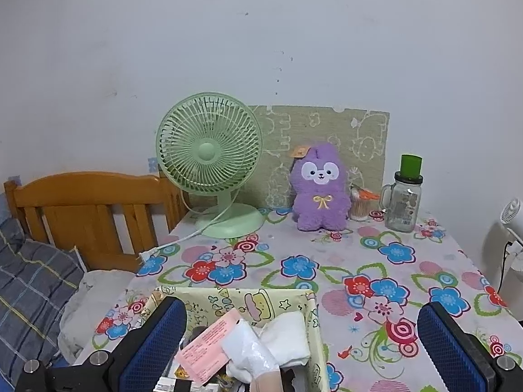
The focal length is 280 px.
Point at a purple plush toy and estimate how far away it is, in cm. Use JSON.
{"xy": [318, 176], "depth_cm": 66.2}
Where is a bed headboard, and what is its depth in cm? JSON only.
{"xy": [74, 202], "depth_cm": 73.6}
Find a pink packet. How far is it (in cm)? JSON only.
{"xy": [202, 358], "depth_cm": 24.0}
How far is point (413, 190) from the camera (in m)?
0.631
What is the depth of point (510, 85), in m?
0.624
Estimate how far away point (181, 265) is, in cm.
52.1
